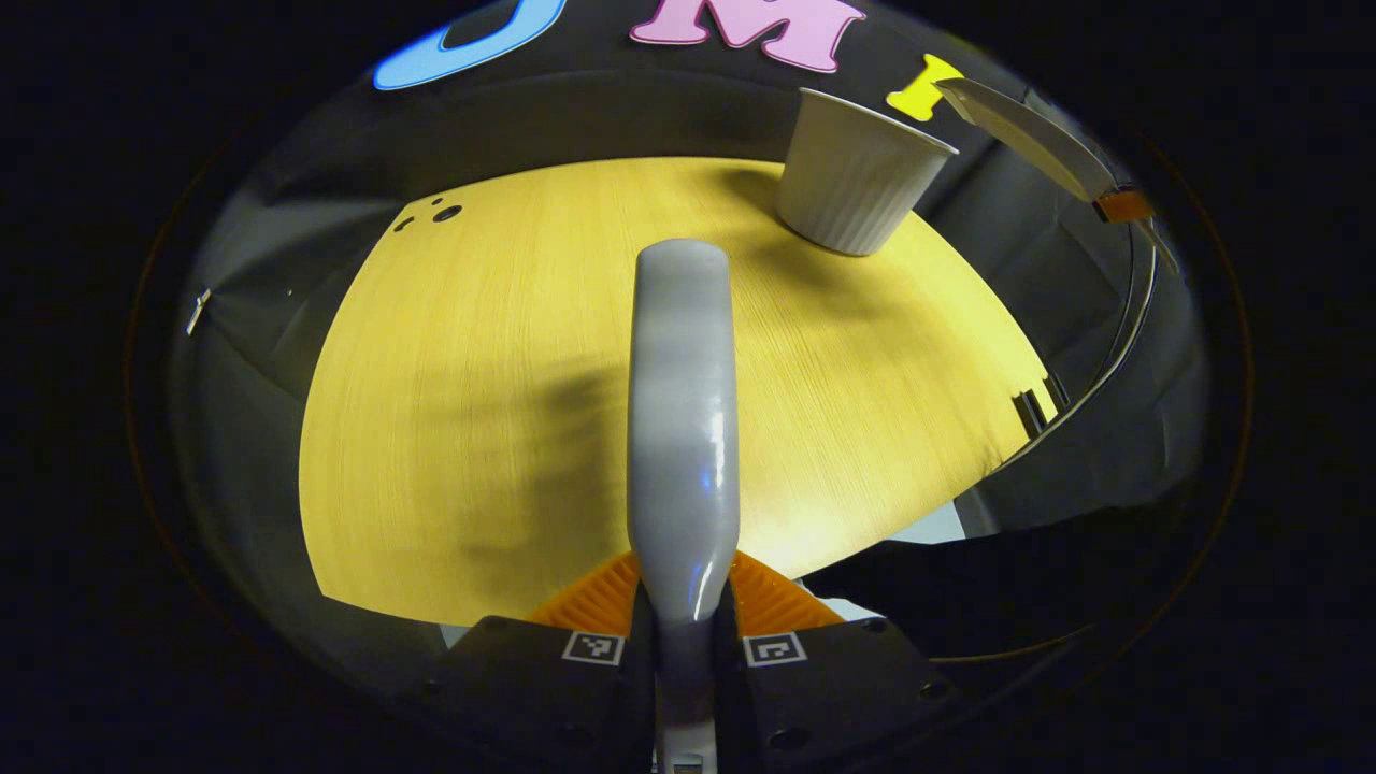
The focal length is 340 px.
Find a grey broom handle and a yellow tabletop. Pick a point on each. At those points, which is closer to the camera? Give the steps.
Grey broom handle: pixel (684, 430), depth ~ 10.7 cm
Yellow tabletop: pixel (473, 409), depth ~ 25.6 cm
Comparison: 10.7 < 25.6
Answer: grey broom handle
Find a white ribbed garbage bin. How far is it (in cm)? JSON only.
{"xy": [855, 177], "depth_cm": 27.9}
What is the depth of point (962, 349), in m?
0.344
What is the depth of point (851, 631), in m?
0.061
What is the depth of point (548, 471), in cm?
24.3
